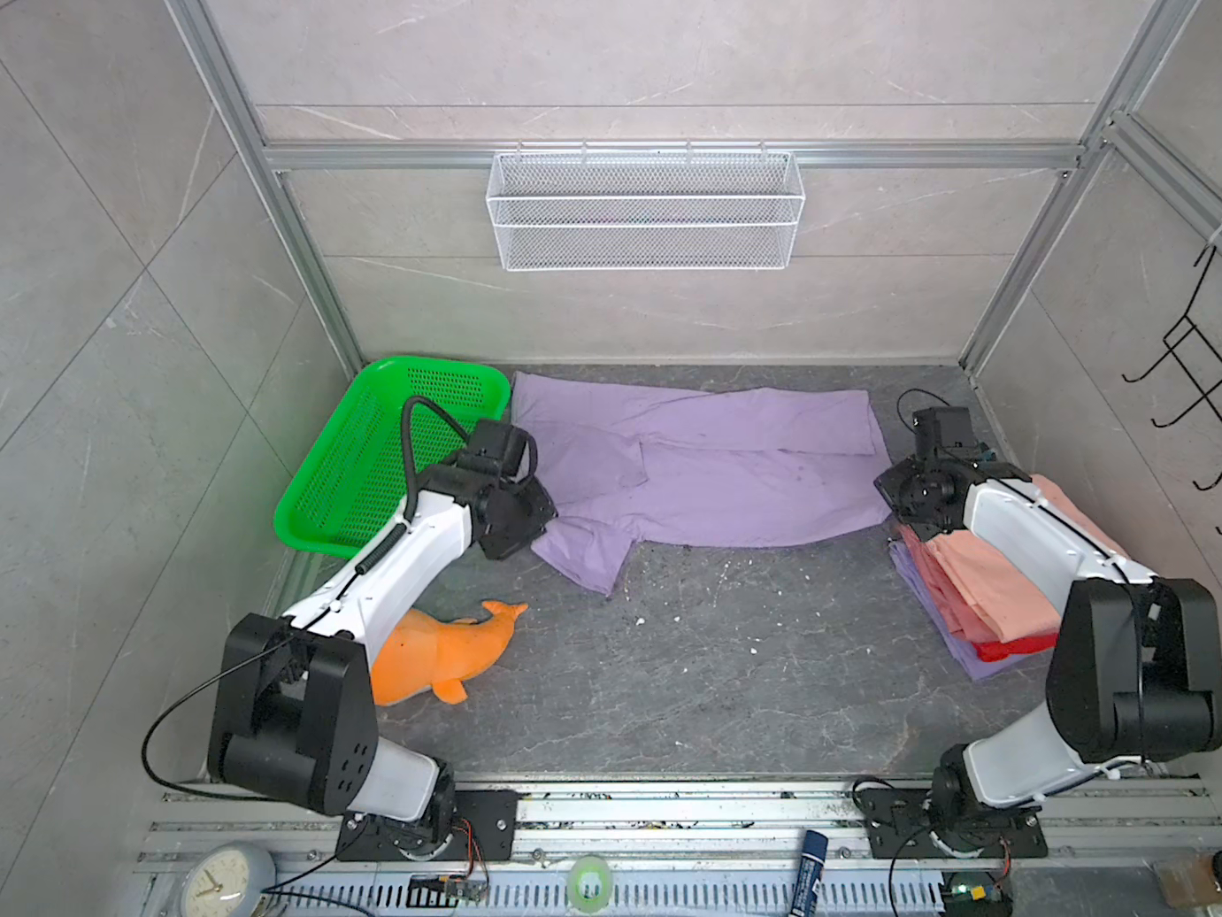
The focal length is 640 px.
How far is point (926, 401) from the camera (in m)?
1.179
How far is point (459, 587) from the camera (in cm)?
94.4
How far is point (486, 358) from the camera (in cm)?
127.6
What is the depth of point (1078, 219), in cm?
99.8
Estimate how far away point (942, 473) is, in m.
0.699
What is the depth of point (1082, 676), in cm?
46.7
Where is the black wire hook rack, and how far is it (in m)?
(1195, 348), 0.759 m
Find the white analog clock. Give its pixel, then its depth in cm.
(240, 880), 68.1 cm
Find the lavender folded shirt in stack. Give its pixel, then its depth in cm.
(982, 674), 85.8 cm
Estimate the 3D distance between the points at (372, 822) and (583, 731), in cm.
25.4
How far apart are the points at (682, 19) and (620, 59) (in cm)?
9.2
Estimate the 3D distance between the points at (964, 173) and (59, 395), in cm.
116.7
